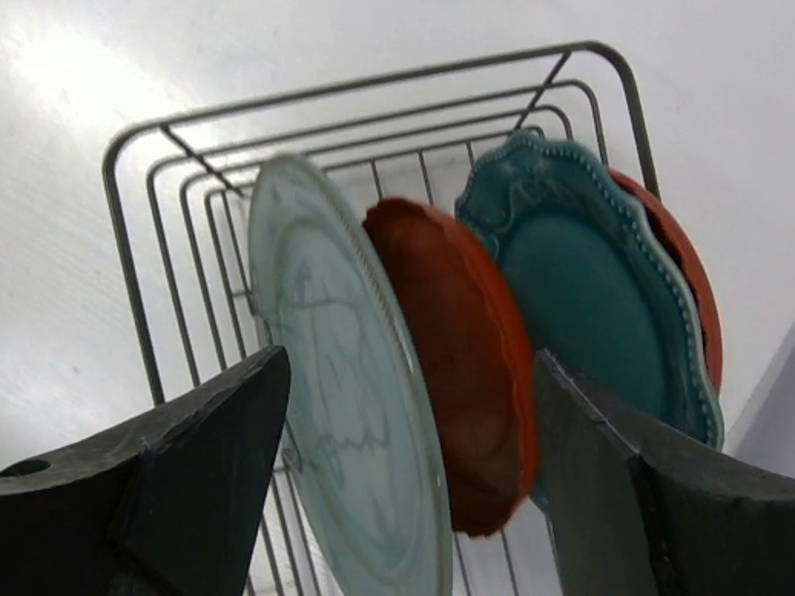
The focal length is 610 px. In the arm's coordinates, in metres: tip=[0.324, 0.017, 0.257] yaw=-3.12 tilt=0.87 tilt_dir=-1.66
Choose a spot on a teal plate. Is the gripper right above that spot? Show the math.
Teal plate: at (603, 297)
Where the gripper would land: (398, 348)
Error right in the image ≈ 0.098 m
Error up in the image ≈ 0.014 m
Image right, in the arm's axes = (cos(yaw), sin(yaw)) = (cos(-3.12), sin(-3.12)) = (-1.000, -0.022)
Image up, in the arm's axes = (-sin(yaw), cos(yaw)) = (0.022, -1.000)
Move = error right * image right + error up * image up = 0.098 * (-1.000, -0.022) + 0.014 * (0.022, -1.000) = (-0.098, -0.016) m
New position = tip + move = (0.324, 0.017) + (-0.098, -0.016) = (0.226, 0.001) m
Length of the move = sqrt((-0.098)^2 + (-0.016)^2) = 0.099 m
Lined up (within 0.02 m)? 0.099 >= 0.02, so no
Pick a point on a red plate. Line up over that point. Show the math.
Red plate: at (467, 327)
Where the gripper would land: (398, 348)
Error right in the image ≈ 0.043 m
Error up in the image ≈ -0.003 m
Image right, in the arm's axes = (cos(yaw), sin(yaw)) = (cos(-3.12), sin(-3.12)) = (-1.000, -0.022)
Image up, in the arm's axes = (-sin(yaw), cos(yaw)) = (0.022, -1.000)
Move = error right * image right + error up * image up = 0.043 * (-1.000, -0.022) + (-0.003) * (0.022, -1.000) = (-0.043, 0.002) m
New position = tip + move = (0.324, 0.017) + (-0.043, 0.002) = (0.281, 0.019) m
Length of the move = sqrt((-0.043)^2 + 0.002^2) = 0.043 m
Lined up before moving (within 0.02 m)? 0.043 >= 0.02, so no
